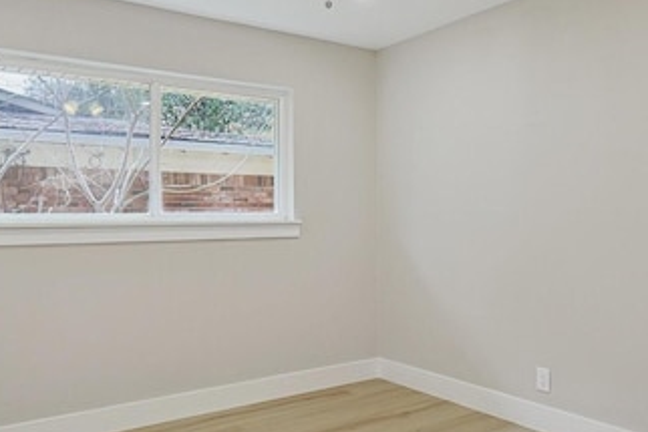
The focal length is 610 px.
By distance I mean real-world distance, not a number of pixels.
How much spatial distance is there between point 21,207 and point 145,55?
112 cm

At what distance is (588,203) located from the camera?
3183 mm

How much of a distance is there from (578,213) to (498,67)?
1023 millimetres

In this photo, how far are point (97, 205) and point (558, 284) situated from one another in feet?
8.64

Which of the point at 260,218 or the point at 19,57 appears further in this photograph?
the point at 260,218

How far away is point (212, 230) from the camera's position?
3817 millimetres

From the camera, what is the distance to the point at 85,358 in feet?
11.0

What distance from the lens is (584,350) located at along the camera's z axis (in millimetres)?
3200

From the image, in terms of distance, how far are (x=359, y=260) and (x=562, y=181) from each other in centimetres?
166

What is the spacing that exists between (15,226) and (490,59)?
9.31ft

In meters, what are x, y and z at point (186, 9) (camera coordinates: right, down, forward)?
(-0.82, -1.23, 3.65)

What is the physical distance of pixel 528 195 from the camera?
3487 mm

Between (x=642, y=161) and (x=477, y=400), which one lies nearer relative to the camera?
(x=642, y=161)

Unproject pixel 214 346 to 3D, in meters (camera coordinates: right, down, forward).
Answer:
(-0.68, 0.82, 3.81)

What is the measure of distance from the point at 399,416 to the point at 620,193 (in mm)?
1794

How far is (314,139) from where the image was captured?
428 cm

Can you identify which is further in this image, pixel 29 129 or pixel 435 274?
pixel 435 274

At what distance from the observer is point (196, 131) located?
3.90 m

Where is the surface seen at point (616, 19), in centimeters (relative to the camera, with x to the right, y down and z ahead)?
(146, -99, 305)

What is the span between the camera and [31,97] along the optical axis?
333cm

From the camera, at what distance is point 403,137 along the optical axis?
4.34 metres
